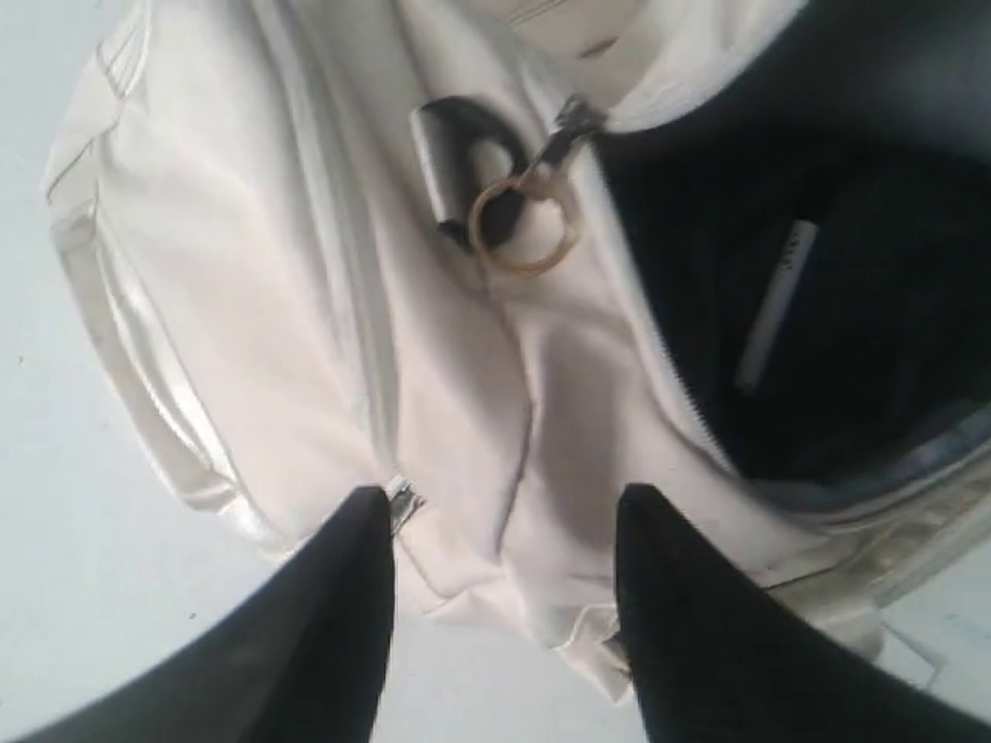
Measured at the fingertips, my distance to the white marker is 11.9 in.
